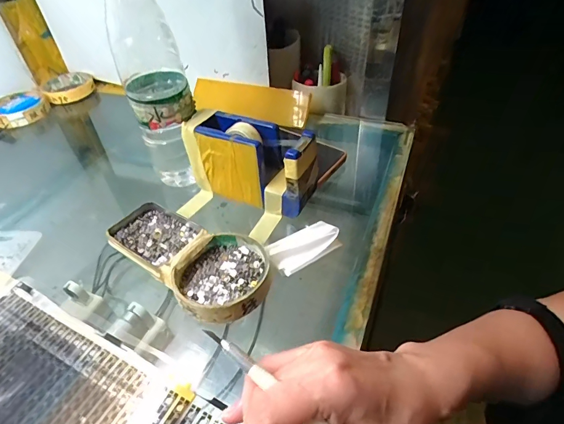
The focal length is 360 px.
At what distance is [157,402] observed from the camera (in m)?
0.246

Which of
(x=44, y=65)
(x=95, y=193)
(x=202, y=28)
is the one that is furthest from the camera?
(x=95, y=193)

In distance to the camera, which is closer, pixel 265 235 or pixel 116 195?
pixel 265 235

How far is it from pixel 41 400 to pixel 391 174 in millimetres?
387

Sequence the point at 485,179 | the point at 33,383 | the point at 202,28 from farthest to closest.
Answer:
the point at 485,179 → the point at 202,28 → the point at 33,383

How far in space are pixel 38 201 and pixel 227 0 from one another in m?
0.492

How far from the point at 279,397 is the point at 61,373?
0.178 meters

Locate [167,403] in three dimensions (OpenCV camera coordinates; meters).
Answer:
(-0.078, 0.129, 0.245)

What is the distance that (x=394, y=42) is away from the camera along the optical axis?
578 millimetres

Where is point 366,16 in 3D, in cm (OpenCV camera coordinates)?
(11.9, -27.3, 50.8)

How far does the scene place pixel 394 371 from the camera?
22.4 cm

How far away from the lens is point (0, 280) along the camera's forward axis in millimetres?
334

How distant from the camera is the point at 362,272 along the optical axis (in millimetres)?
328

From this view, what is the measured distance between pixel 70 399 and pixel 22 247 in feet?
0.608

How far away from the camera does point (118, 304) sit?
0.523m

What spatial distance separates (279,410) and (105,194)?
0.802 m

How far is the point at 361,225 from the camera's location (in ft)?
1.975

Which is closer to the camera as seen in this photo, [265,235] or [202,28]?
[265,235]

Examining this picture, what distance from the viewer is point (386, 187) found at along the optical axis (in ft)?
1.353

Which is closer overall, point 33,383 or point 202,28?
point 33,383

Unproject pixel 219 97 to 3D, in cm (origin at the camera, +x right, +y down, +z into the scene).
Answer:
(-9.8, -18.0, 56.6)

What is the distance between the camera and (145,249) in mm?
350

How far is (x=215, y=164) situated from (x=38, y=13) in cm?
51.3
